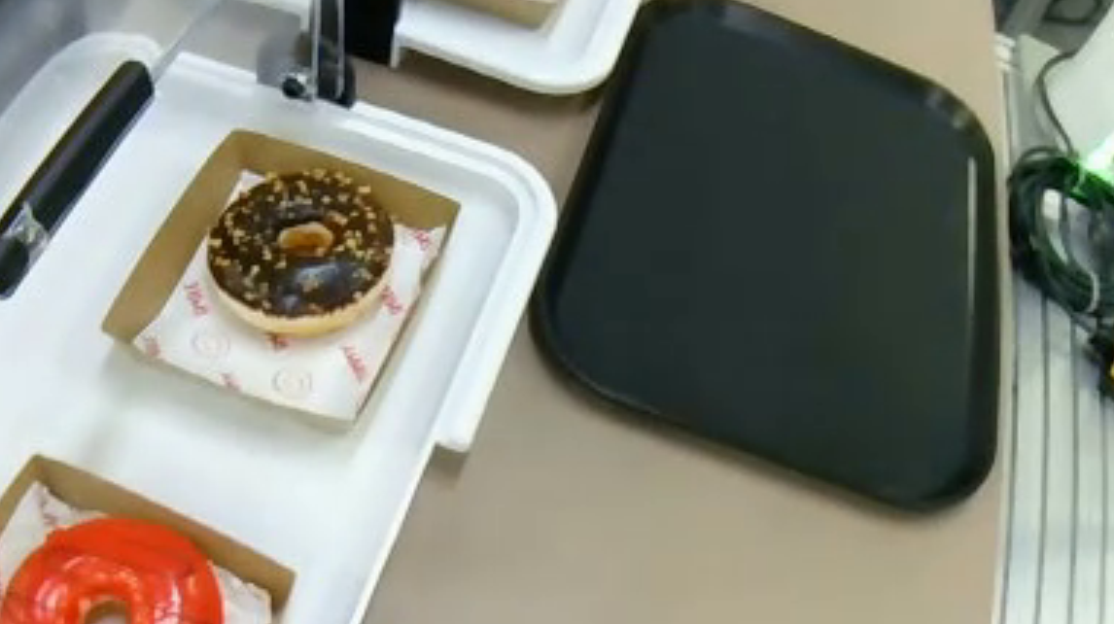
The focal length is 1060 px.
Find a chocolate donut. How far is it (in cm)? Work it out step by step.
Position in the image: (304, 243)
Edge pixels: (208, 252), (389, 252)
Size in pixels = 389 - 208 = 181 px
Actual size ~ 8.9 cm
Depth = focal length * actual size / size in pixels = 1060 * 8.9 / 181 = 52.1 cm
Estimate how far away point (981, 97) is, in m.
0.681
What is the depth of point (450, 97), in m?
0.619
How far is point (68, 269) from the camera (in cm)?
52.8
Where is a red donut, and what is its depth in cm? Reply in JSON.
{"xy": [135, 570], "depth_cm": 41.4}
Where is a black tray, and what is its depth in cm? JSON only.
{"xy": [771, 278], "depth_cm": 57.3}
